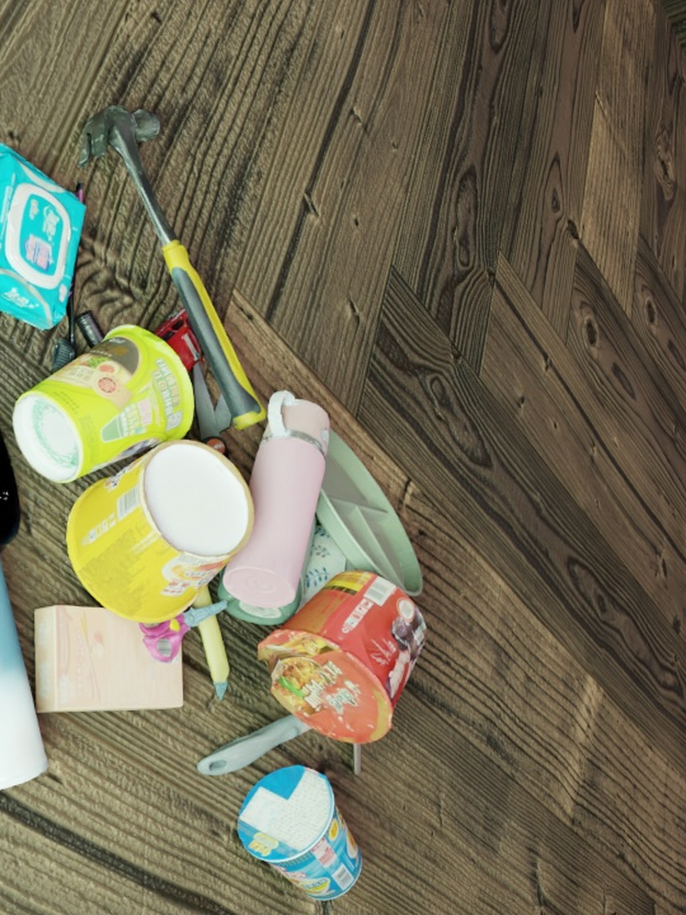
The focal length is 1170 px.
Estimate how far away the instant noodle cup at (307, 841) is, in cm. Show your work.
Edges: (269, 773), (327, 901)
Real span across the view: about 13.5 cm
Span in pixels = sqrt((327 - 269)^2 + (901 - 773)^2) = 141 px
Depth = focal length * real span / span in pixels = 1170 * 13.5 / 141 = 112.0 cm
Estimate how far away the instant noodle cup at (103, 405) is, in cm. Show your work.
Edges: (14, 435), (185, 367)
Real span across the view: about 15.4 cm
Span in pixels = sqrt((185 - 14)^2 + (435 - 367)^2) = 184 px
Depth = focal length * real span / span in pixels = 1170 * 15.4 / 184 = 97.9 cm
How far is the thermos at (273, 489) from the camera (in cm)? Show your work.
Edges: (308, 400), (251, 611)
Real span across the view: about 19.8 cm
Span in pixels = sqrt((308 - 251)^2 + (611 - 400)^2) = 219 px
Depth = focal length * real span / span in pixels = 1170 * 19.8 / 219 = 105.8 cm
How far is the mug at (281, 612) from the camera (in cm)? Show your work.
Edges: (217, 598), (310, 559)
Real span across the view: about 9.8 cm
Span in pixels = sqrt((310 - 217)^2 + (598 - 559)^2) = 101 px
Depth = focal length * real span / span in pixels = 1170 * 9.8 / 101 = 113.5 cm
